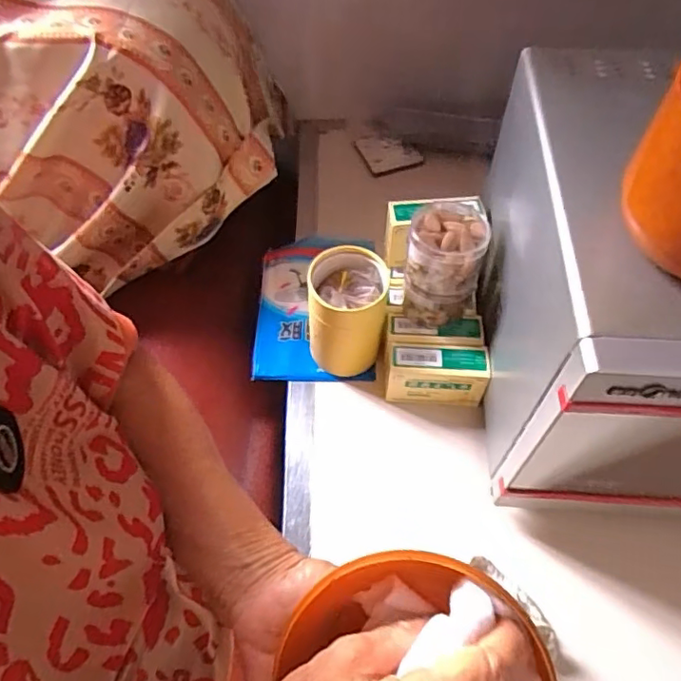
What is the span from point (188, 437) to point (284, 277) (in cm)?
41.2

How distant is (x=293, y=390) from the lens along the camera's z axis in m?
0.664

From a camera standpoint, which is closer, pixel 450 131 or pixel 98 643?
pixel 98 643

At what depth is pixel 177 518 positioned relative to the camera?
33.0 cm

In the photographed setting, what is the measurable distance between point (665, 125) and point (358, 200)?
0.744 meters

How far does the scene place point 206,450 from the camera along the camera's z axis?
0.357 metres

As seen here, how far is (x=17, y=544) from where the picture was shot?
9.48 inches

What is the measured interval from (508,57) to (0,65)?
1009mm

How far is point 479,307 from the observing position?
0.623 metres

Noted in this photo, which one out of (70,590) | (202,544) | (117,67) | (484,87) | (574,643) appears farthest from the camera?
(484,87)

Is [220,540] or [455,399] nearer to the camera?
[220,540]

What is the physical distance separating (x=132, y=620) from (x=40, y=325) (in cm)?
16.4

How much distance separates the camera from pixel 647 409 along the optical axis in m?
0.366

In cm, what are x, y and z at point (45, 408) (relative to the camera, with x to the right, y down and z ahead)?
(-14.9, 3.4, 28.4)

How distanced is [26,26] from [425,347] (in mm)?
530

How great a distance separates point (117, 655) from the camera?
0.957ft

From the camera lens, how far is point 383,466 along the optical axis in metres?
0.622

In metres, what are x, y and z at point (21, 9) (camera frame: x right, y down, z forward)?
(-0.333, -0.345, 0.588)

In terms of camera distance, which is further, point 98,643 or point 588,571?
point 588,571

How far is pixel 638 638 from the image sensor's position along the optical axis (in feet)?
1.690

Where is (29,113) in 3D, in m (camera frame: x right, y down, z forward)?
(-0.333, -0.243, 0.605)

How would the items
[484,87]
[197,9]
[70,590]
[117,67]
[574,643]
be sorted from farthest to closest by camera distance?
1. [484,87]
2. [197,9]
3. [117,67]
4. [574,643]
5. [70,590]

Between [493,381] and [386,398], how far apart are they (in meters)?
0.119
